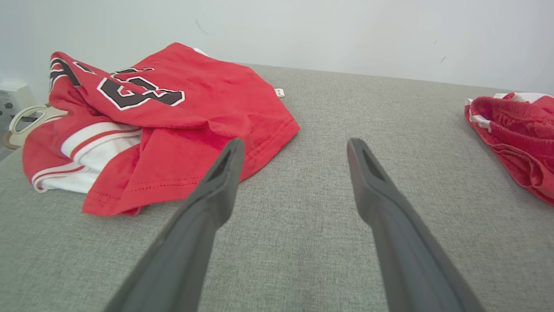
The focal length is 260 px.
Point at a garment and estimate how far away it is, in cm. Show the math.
Position in the image: (157, 113)
Edge pixels: (26, 138), (294, 118)
Apparent span = √((294 − 26)² + (138 − 118)²) = 269 px
True span ≈ 24.5 cm
Depth = focal length × true span / apparent span = 260 × 24.5 / 269 = 23.7 cm
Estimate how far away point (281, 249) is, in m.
0.174
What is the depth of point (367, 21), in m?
0.559
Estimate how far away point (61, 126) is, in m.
0.197
